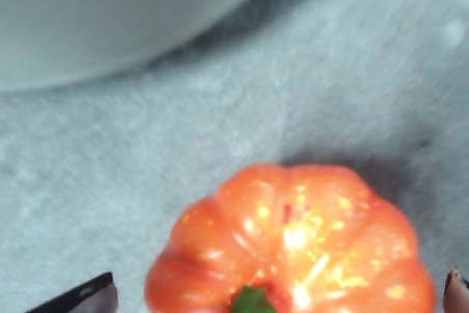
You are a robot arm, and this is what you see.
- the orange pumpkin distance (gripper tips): 1.2 centimetres.
